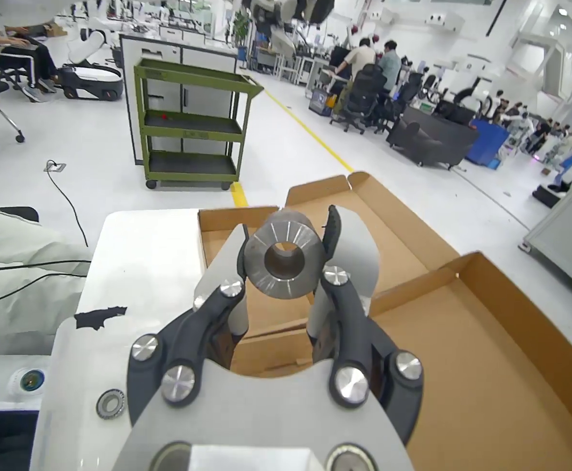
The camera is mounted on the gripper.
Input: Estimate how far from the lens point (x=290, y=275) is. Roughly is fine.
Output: Maybe 0.1 meters.
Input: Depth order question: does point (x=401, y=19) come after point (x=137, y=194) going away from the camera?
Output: Yep.
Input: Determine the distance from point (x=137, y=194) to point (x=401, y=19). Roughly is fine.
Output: Best guess: 6.9 meters.
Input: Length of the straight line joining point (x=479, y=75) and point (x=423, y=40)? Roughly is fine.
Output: Around 3.4 meters.
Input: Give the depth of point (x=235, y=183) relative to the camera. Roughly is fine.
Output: Maybe 1.8 meters.
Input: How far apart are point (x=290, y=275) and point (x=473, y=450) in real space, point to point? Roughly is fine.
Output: It comes to 0.4 meters.
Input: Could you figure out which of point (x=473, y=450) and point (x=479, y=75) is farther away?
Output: Point (x=479, y=75) is the farther one.
